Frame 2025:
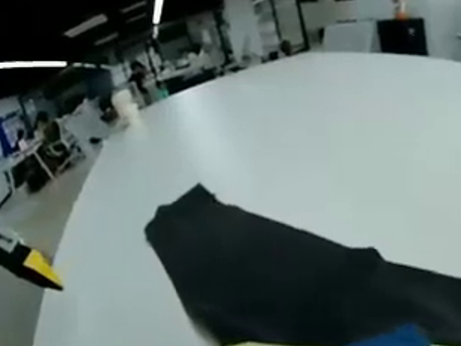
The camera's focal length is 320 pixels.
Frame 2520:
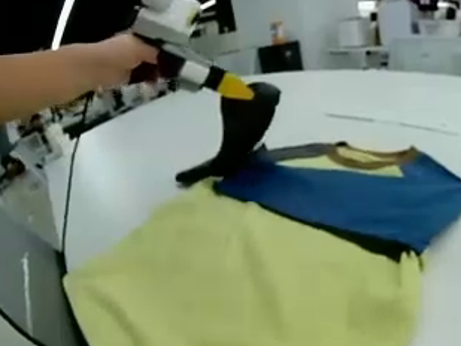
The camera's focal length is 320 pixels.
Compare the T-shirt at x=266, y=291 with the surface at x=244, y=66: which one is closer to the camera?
the T-shirt at x=266, y=291
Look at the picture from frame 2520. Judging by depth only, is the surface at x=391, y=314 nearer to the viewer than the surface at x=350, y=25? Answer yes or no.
yes
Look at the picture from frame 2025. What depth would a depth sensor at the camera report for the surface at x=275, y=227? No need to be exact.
approximately 307 mm
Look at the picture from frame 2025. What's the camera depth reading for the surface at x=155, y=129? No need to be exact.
approximately 980 mm
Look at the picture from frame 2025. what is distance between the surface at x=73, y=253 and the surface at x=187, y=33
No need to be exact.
approximately 5247 mm
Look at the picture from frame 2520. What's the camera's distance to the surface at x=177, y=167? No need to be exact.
approximately 591 mm
